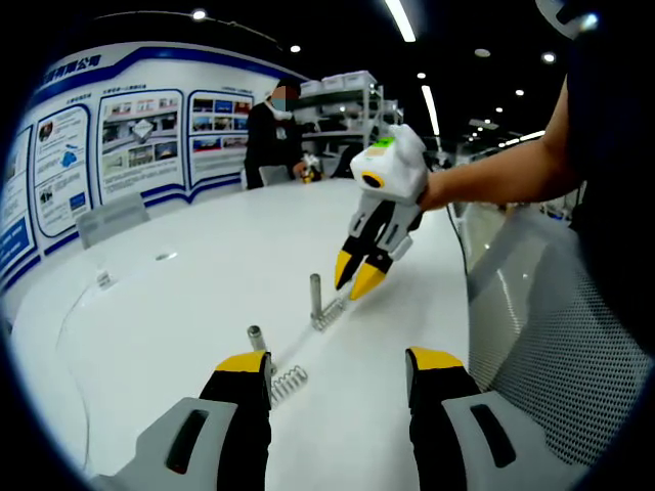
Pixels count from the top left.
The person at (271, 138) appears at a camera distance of 1338 millimetres.
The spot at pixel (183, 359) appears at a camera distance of 174 millimetres.
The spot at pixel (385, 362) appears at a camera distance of 193 millimetres.
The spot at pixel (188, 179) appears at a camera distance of 1844 millimetres.
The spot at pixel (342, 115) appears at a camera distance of 2851 millimetres.
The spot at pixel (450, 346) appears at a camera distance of 203 millimetres.
